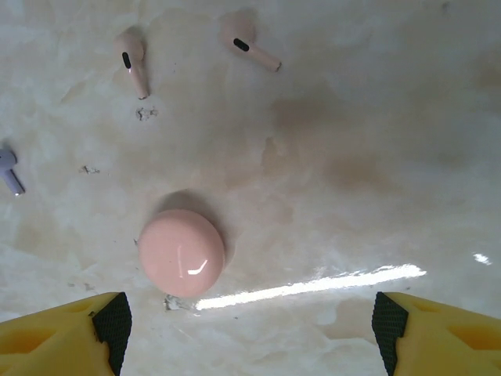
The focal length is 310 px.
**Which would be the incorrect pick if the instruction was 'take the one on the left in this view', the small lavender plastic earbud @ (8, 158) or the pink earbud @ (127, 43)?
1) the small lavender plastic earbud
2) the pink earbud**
2

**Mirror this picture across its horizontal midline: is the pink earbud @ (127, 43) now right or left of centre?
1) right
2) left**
2

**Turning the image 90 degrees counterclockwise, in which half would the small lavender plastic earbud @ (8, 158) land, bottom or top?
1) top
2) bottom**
2

